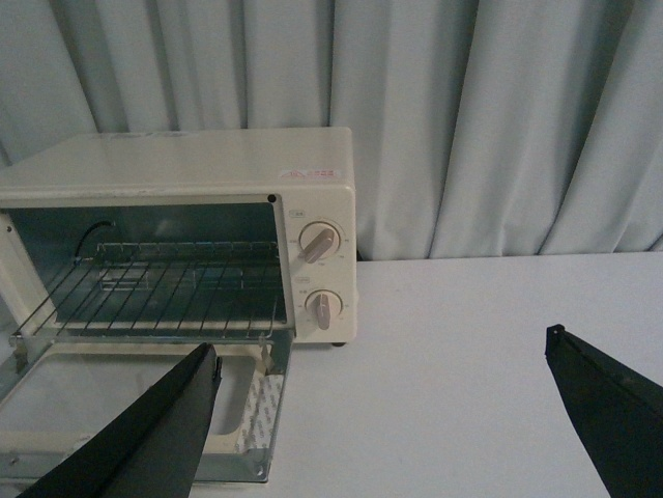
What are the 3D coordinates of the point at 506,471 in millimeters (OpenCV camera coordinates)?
(141, 176, 332)

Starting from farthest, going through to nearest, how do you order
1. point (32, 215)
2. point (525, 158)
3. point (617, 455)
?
point (525, 158)
point (32, 215)
point (617, 455)

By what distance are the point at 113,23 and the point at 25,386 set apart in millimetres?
393

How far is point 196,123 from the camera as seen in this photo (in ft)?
1.675

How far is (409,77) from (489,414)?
371 mm

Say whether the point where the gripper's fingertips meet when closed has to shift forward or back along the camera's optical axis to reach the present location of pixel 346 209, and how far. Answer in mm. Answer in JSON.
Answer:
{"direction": "forward", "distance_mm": 253}

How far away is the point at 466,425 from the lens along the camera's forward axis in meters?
0.369

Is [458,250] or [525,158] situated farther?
[458,250]

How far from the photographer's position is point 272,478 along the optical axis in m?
0.329

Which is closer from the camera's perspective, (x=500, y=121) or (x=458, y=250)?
(x=500, y=121)

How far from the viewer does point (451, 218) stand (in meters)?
0.567

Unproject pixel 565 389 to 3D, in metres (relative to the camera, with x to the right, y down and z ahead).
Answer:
(0.054, 0.031, 0.094)

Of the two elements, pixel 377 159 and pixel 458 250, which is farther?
pixel 458 250

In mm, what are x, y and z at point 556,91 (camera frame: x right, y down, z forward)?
(265, -191, 481)

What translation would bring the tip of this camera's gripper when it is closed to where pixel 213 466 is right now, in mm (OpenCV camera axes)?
(-96, 135, 204)

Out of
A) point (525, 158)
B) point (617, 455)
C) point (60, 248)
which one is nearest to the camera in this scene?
point (617, 455)

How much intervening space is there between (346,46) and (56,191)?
32.7 centimetres

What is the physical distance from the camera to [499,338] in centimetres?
46.3

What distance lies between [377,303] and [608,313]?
11.00 inches

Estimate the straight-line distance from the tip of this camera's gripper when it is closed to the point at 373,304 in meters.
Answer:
0.423

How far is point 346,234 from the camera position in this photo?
36.3 cm

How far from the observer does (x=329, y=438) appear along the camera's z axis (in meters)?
0.361

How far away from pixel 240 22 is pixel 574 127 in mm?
417

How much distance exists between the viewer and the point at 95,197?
0.351 metres

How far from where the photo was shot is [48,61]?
0.472m

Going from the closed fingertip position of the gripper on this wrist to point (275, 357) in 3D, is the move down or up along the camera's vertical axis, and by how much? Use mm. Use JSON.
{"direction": "down", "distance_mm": 77}

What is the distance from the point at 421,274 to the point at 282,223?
0.275 metres
